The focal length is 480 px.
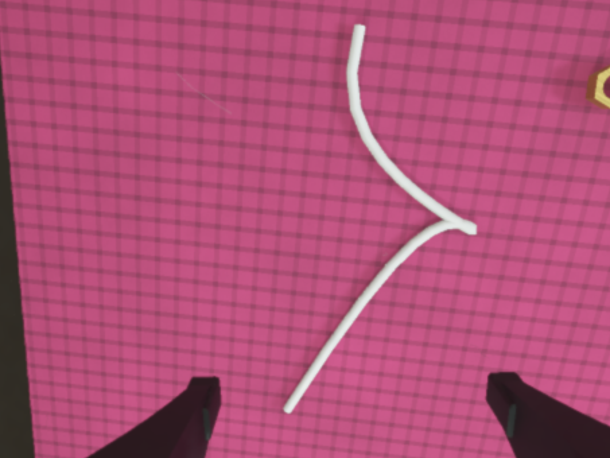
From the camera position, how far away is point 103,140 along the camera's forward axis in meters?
0.284

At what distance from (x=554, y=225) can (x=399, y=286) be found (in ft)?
0.309

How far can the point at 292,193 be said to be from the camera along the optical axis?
28.4 cm

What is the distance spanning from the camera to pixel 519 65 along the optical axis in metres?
0.261

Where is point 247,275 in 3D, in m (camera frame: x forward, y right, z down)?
(0.297, -0.036, 0.029)

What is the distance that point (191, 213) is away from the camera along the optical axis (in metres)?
0.291

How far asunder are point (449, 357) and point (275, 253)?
5.03 inches

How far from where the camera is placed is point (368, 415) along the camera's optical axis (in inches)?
12.37

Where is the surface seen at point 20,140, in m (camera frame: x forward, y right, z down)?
(0.287, -0.167, -0.051)

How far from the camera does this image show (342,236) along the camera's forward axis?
0.944ft

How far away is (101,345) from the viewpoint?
31.5 centimetres

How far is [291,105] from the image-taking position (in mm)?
273

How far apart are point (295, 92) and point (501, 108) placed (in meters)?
0.112

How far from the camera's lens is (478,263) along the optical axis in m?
0.286

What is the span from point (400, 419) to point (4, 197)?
733 mm

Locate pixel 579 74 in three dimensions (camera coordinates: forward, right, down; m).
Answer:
(0.260, 0.144, -0.080)
